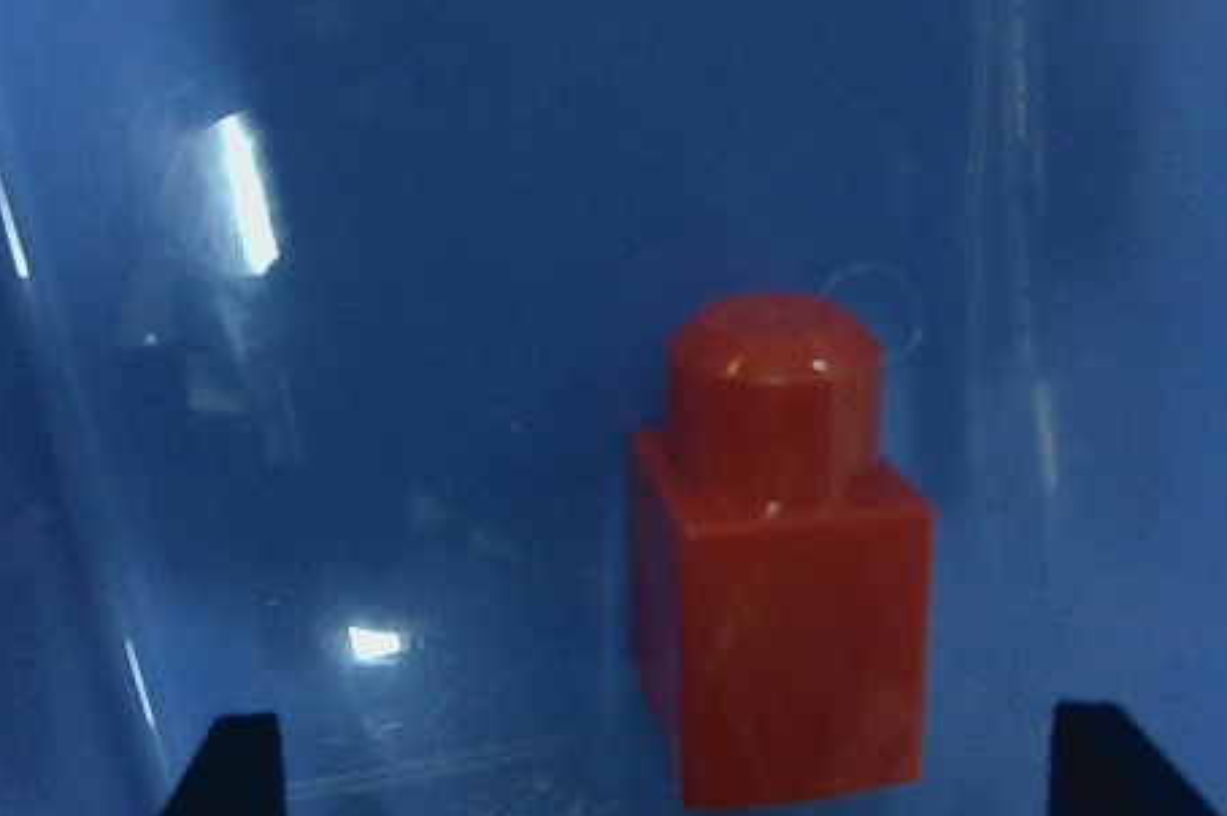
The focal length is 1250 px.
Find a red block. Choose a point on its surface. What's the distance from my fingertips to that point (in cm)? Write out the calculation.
Where the fingertips would meet: pixel (658, 735), depth ≈ 16.0 cm
Red block: pixel (785, 566), depth ≈ 14.8 cm
Ahead = object depth - fingertip depth = 14.8 - 16.0 = -1.2 cm
Right of the fingertips ≈ 1.4 cm
Down from the fingertips ≈ -2.4 cm
Total distance = √(ahead² + right² + down²) = √((-1.2)² + 1.4² + (-2.4)²) = 3.0 cm
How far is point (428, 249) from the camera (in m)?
0.160
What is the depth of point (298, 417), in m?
0.163
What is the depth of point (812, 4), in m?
0.160
